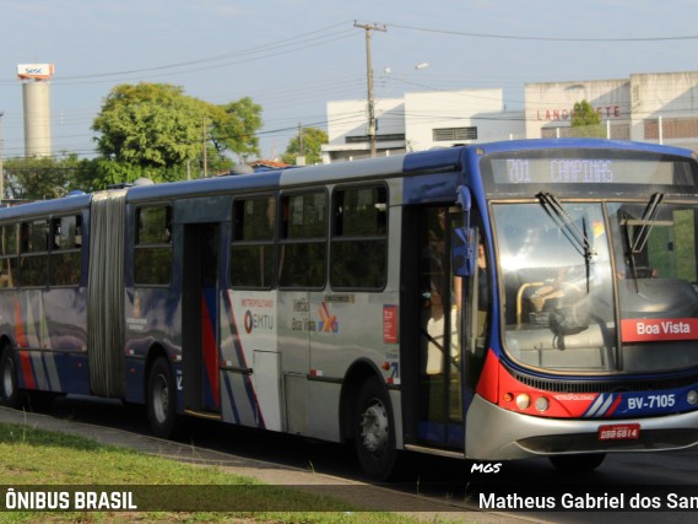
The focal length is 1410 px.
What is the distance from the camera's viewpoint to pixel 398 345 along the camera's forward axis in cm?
1273

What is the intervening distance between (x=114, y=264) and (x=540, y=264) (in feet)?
30.0

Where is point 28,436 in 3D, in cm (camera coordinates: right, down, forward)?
(-375, 204, 1653)

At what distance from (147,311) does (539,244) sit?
790 cm

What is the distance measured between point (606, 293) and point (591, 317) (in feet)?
0.78

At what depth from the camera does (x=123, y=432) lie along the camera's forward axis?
18.6 metres

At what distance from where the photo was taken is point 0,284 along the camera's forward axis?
77.0 ft

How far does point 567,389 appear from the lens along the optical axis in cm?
1136

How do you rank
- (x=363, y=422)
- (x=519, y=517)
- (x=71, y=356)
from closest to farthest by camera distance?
(x=519, y=517)
(x=363, y=422)
(x=71, y=356)

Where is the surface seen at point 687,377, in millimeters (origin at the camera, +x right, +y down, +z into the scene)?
(2836, 966, 11831)

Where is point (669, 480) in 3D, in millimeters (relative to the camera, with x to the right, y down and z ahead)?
(2908, 1984, 12832)

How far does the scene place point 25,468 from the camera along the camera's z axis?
13020 mm

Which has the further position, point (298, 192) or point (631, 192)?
point (298, 192)

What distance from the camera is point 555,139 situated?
473 inches

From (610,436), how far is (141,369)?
8.53m

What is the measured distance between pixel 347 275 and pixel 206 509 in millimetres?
4025

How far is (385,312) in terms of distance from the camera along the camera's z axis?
1299cm

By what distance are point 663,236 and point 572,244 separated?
37.0 inches

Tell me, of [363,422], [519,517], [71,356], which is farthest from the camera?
[71,356]

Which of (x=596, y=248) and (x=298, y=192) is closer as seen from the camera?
(x=596, y=248)

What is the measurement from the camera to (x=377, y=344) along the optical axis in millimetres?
13118

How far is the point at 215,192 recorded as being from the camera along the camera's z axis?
16666 millimetres

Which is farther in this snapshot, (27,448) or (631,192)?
(27,448)
